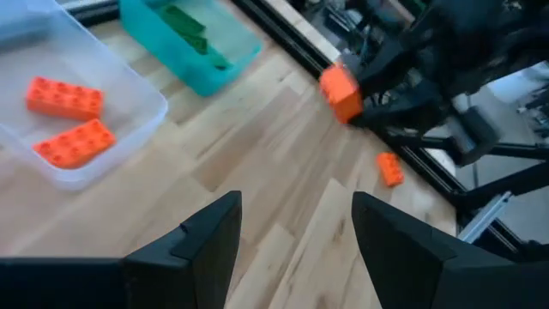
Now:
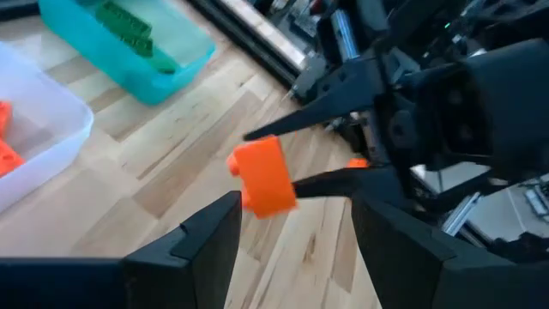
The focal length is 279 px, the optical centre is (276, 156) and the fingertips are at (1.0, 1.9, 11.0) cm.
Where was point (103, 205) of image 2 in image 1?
[168, 180]
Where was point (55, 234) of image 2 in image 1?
[133, 200]
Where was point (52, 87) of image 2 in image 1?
[135, 79]
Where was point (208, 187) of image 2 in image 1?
[251, 169]
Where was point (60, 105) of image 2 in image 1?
[141, 94]
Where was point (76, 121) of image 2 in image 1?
[153, 107]
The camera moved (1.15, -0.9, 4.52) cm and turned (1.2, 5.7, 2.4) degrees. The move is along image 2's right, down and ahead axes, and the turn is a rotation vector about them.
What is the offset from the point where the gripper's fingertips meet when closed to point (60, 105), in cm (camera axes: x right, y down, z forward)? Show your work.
Same point in image 1: (141, 94)
Lens distortion: small
Corrected for the turn = (141, 94) rotated by (-1.2, -5.7, -2.4) degrees = (103, 103)
Disparity in x = 103 - 60 = 43 px
Pixels from centre = 103 - 276 = -173 px
Depth = (focal length * move right - pixels from centre * move ahead) / disparity = (279 * 1.15 - (-173) * 4.52) / 43 = (320.85 - (-781.96)) / 43 = 1102.81 / 43 = 25.6 cm
Right of the camera ≈ -20.1 cm
Down from the camera ≈ -4.8 cm
Offset = (right, down, depth) - fingertips = (-20.1, -4.8, 25.6) - (1.0, 1.9, 11.0) = (-21.1, -6.7, 14.6) cm
Between the fingers? no
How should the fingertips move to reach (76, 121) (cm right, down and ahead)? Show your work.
Same point in image 1: (153, 107)
Lens distortion: small
Corrected for the turn = (153, 107) rotated by (-1.2, -5.7, -2.4) degrees = (117, 117)
Disparity in x = 117 - 76 = 41 px
Pixels from centre = 117 - 276 = -159 px
Depth = (focal length * move right - pixels from centre * move ahead) / disparity = (279 * 1.15 - (-159) * 4.52) / 41 = (320.85 - (-718.68)) / 41 = 1039.53 / 41 = 25.4 cm
Right of the camera ≈ -18.4 cm
Down from the camera ≈ -3.3 cm
Offset = (right, down, depth) - fingertips = (-18.4, -3.3, 25.4) - (1.0, 1.9, 11.0) = (-19.4, -5.2, 14.4) cm
Between the fingers? no
